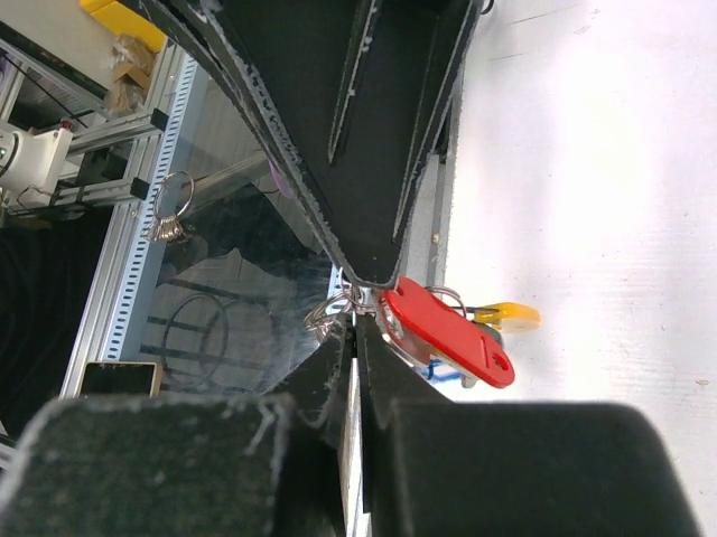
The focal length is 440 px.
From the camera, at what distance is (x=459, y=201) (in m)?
0.417

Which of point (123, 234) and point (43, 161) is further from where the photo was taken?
point (43, 161)

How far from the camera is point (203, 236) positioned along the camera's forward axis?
595 mm

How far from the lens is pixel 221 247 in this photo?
22.44 inches

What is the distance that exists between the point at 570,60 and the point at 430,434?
0.466m

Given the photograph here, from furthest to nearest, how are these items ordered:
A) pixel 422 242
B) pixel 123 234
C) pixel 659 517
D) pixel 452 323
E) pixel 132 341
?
pixel 123 234, pixel 132 341, pixel 422 242, pixel 452 323, pixel 659 517

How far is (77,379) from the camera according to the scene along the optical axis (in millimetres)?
637

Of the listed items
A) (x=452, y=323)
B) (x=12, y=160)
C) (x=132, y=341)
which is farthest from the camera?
(x=12, y=160)

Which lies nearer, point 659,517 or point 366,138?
point 659,517

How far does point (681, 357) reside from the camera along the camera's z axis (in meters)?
0.301

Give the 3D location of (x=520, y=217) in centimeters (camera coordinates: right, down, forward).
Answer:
(14.2, -4.8, 38.4)

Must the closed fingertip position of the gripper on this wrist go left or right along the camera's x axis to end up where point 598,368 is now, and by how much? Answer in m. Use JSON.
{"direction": "right", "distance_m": 0.180}

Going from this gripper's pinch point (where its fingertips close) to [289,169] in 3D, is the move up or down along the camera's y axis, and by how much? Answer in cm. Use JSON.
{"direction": "up", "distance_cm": 4.3}

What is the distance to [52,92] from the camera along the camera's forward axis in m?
2.374

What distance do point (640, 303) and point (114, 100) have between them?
2.740m

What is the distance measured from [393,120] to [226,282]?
1.545ft

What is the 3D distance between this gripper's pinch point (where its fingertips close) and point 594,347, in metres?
0.257

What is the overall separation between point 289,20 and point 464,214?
1.087 ft

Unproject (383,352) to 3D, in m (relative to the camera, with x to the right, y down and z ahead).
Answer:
(0.006, 0.020, 0.106)

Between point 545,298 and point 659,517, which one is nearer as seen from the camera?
point 659,517

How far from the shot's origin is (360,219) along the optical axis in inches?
4.45

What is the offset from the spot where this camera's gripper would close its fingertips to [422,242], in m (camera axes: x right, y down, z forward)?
(0.063, -0.046, 0.278)

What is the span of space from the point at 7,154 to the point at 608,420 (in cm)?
101.5

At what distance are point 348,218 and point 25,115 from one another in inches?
117.40

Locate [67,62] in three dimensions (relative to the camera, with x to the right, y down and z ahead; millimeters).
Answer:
(-1525, -1094, 2250)

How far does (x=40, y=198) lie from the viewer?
80.0cm

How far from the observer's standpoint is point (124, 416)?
0.033 meters
